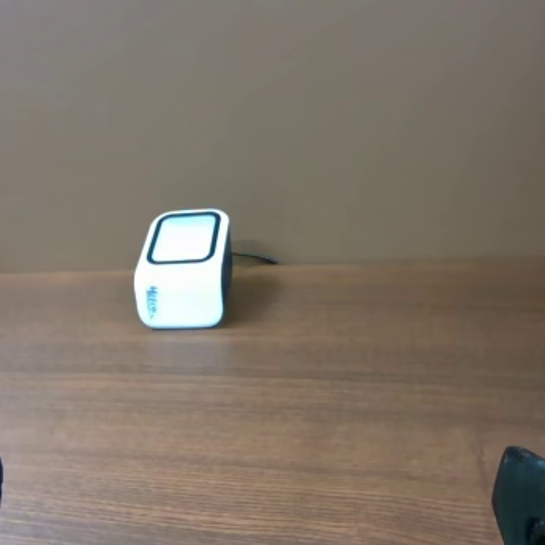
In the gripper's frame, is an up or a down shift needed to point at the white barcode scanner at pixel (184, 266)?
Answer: Shift down.
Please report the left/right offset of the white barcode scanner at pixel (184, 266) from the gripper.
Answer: 2.6in to the left, more or less.
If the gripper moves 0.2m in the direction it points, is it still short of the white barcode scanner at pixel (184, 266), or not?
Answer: yep
